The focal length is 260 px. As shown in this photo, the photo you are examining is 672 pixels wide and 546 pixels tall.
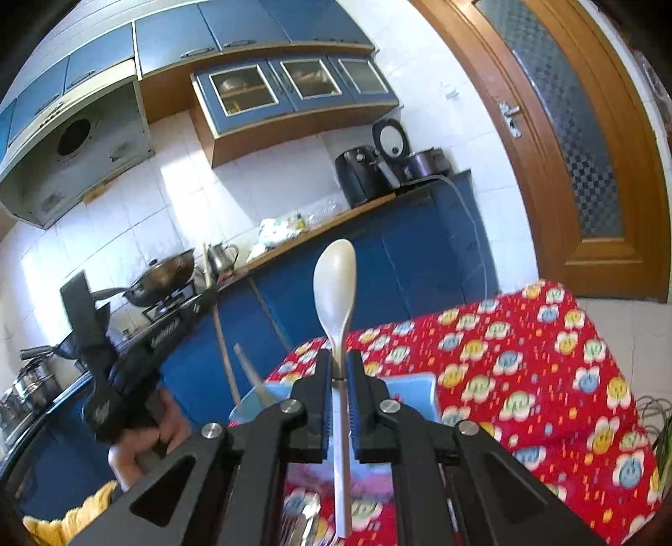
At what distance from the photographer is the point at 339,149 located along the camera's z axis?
4.485ft

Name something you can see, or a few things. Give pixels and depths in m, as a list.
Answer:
- light blue holder (414,387): 0.183 m
- bench (546,357): 0.224 m
- pale spoon (336,286): 0.133 m

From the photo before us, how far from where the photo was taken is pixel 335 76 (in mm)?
998

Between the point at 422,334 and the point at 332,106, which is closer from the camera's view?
the point at 422,334

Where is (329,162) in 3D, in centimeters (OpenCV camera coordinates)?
(-4.4, -73.9, 134.4)

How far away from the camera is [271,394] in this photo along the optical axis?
26.4cm

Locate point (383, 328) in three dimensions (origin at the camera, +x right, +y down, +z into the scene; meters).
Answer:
(0.091, 0.071, 0.490)

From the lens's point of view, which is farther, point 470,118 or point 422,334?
point 470,118

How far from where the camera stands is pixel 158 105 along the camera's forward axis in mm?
758

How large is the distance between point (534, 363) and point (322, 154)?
1.432 m

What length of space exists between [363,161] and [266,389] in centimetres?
109.8

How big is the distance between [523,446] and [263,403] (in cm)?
27.3

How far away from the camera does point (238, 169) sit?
3.666 ft

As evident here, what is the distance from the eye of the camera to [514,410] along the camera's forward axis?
193mm

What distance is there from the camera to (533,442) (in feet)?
0.504

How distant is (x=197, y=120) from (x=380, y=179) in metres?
0.933

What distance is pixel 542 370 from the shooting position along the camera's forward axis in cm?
21.3

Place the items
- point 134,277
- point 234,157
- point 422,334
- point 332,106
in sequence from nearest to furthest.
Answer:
point 422,334, point 134,277, point 332,106, point 234,157
